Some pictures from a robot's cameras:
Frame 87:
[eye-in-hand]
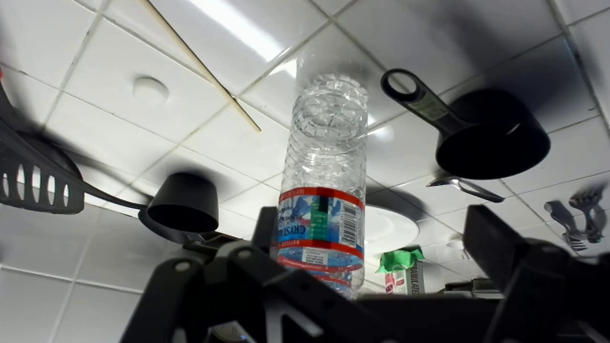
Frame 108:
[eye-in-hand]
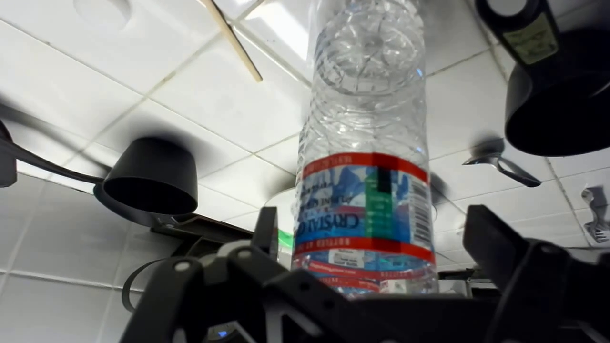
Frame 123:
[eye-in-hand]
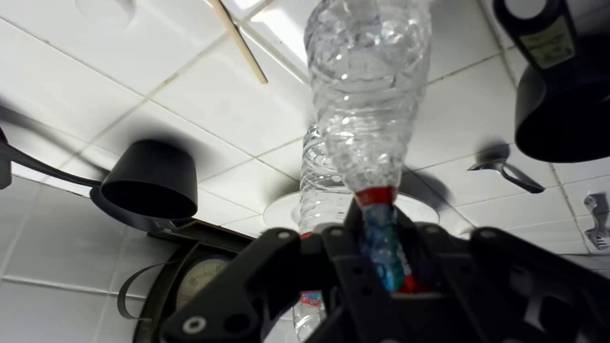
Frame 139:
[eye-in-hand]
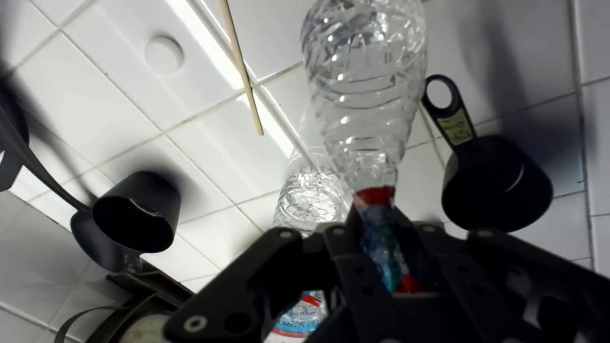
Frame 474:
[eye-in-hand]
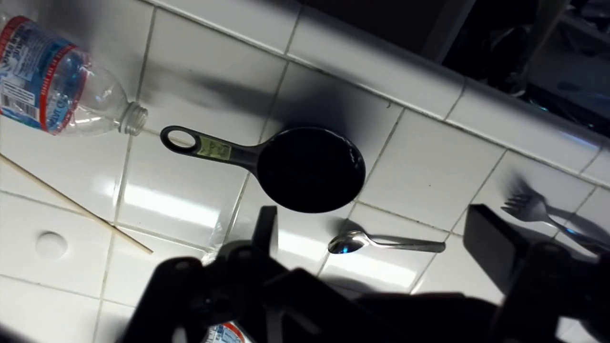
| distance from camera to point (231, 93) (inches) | 12.2 |
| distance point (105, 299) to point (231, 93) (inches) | 11.8 |
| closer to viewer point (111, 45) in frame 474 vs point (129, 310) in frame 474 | point (111, 45) in frame 474 |
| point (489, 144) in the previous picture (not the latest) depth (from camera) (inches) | 10.8 |
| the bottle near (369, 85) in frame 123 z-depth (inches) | 5.5 |
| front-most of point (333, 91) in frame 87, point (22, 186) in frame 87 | point (333, 91) in frame 87 |
